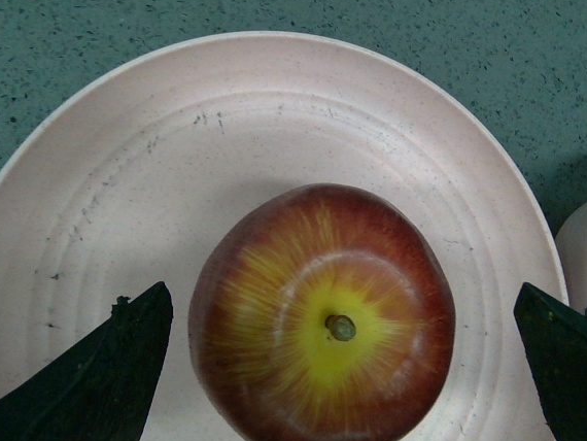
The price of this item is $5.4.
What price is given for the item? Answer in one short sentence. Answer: The price given is $5.4.
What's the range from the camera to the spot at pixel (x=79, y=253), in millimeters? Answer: 158
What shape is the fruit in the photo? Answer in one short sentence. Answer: The fruit is roundish.
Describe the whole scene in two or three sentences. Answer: A red and yellow apple sits on a pale pinkish plate, seen from above. The plate rests on a dark green speckled surface. Two dark gripper fingers reach in from the lower left and right edges.
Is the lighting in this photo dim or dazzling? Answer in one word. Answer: Dim
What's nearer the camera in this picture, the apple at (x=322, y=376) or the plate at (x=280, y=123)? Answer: apple
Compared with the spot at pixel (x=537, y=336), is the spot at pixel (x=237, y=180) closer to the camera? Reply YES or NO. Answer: NO
